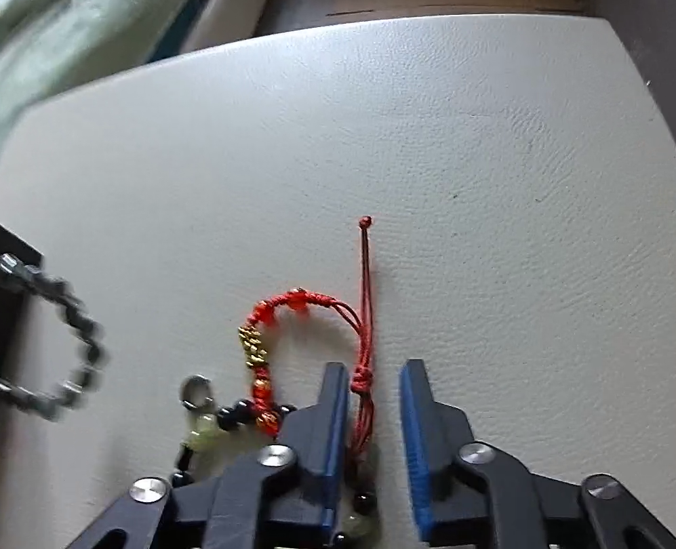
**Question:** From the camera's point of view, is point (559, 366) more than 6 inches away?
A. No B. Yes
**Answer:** A.

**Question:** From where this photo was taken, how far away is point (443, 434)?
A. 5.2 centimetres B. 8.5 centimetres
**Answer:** B.

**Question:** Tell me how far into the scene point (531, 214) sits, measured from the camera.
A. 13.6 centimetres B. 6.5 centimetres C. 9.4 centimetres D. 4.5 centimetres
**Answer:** A.

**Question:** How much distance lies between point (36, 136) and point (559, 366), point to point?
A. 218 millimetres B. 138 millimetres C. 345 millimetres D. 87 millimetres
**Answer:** C.

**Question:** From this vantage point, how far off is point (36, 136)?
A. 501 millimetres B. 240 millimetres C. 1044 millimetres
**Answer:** B.

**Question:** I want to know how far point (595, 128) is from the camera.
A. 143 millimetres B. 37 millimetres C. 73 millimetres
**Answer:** A.

